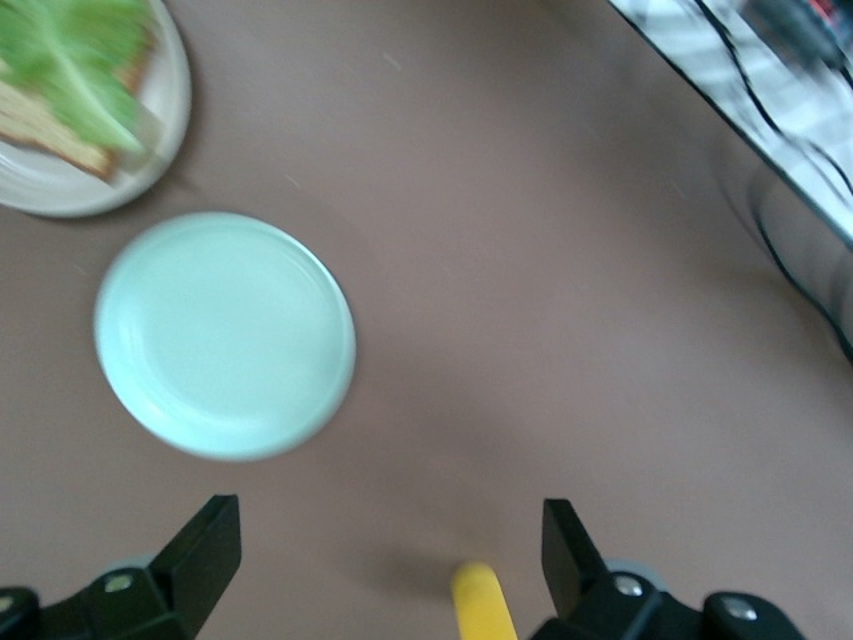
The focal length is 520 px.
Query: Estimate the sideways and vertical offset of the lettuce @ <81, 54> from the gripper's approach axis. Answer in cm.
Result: left: 22.8 cm, up: 22.2 cm
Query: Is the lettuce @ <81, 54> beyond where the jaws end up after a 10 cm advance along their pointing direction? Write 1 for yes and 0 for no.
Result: 1
